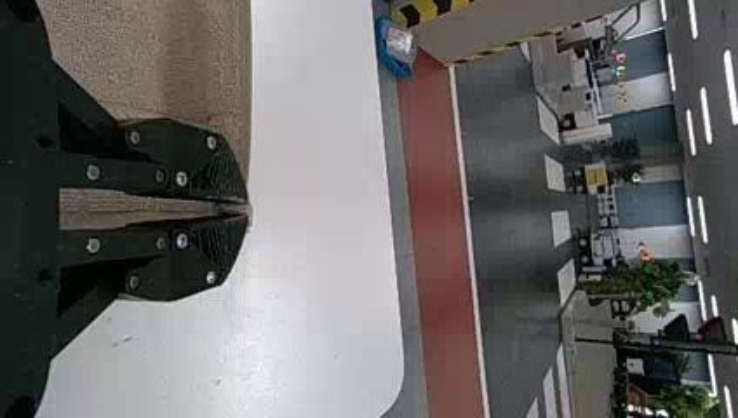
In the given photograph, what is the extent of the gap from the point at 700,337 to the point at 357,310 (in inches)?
247.64

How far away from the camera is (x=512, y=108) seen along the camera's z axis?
4630mm

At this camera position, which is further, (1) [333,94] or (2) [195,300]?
(1) [333,94]

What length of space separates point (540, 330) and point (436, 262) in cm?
289.8

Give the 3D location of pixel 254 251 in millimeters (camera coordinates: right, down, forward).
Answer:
(-86, 32, 272)

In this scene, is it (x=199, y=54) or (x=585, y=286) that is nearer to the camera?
(x=199, y=54)

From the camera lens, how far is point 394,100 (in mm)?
2166

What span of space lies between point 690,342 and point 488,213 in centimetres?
374.0

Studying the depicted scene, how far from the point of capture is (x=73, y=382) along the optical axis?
0.17 meters

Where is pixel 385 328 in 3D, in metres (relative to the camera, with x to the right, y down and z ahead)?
(0.011, 0.125, 0.390)

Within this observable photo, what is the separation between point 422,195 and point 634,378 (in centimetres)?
1235.4

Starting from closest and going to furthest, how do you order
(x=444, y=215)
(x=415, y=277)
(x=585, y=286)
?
1. (x=415, y=277)
2. (x=444, y=215)
3. (x=585, y=286)

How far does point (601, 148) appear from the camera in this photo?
39.226ft

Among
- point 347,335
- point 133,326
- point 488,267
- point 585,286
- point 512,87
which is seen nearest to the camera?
point 133,326

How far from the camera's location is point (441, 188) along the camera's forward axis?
8.562ft

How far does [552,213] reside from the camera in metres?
5.99

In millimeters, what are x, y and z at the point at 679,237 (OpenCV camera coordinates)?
(9890, 983, 12136)

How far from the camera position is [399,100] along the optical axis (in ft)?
7.31

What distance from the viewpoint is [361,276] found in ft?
1.21

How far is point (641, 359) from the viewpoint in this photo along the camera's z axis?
1083.4 centimetres

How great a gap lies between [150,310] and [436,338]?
230.0cm

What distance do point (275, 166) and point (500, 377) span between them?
345.7 centimetres

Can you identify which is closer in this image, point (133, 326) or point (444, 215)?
point (133, 326)
